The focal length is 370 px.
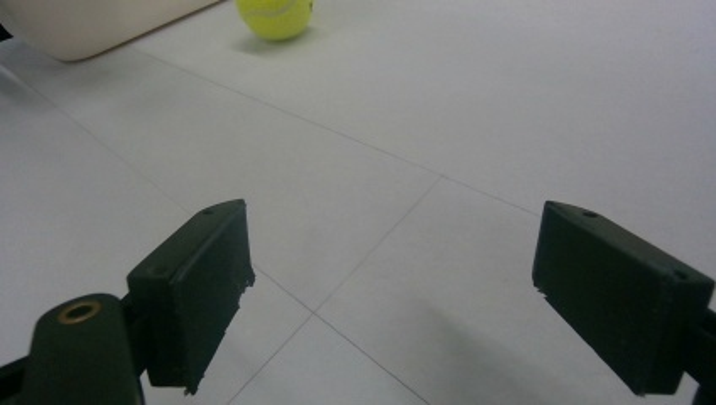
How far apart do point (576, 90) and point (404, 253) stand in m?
0.16

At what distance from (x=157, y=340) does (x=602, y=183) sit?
18.6cm

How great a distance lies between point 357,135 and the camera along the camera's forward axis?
0.714 ft

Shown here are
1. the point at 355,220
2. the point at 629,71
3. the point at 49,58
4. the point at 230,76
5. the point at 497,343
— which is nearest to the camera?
the point at 497,343

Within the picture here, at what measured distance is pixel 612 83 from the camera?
22.6 centimetres

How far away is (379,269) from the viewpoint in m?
0.15

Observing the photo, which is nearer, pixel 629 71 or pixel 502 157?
pixel 502 157

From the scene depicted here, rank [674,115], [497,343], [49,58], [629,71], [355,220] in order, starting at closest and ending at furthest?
1. [497,343]
2. [355,220]
3. [674,115]
4. [629,71]
5. [49,58]

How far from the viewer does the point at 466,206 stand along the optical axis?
0.558ft

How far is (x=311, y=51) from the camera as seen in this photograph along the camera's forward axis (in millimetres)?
305

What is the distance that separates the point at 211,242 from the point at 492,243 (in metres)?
0.12

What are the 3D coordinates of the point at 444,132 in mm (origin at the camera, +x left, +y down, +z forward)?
(-50, -40, 210)

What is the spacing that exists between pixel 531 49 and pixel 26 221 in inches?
13.24

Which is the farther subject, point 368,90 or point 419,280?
point 368,90

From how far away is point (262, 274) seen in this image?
0.514ft

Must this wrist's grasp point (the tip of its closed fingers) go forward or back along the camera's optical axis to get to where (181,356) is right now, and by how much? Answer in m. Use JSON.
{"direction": "back", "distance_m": 0.045}

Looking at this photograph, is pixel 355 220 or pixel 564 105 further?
pixel 564 105

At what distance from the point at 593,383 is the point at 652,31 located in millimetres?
276

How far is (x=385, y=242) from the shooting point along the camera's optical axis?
0.16 metres

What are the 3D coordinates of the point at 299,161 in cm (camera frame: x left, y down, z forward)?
(3.2, -2.3, 20.7)

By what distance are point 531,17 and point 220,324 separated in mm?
335

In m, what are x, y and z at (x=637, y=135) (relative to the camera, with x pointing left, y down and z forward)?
(-0.147, -0.035, 0.191)

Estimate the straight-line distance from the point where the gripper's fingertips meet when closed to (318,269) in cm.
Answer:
5.4

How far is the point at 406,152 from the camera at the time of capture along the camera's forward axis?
202 mm

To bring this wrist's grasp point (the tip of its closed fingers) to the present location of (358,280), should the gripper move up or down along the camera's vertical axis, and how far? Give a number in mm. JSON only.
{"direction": "down", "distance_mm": 25}

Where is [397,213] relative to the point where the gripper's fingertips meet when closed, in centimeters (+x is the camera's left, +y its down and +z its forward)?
(-1.0, -0.1, 6.0)

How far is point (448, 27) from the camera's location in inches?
12.10
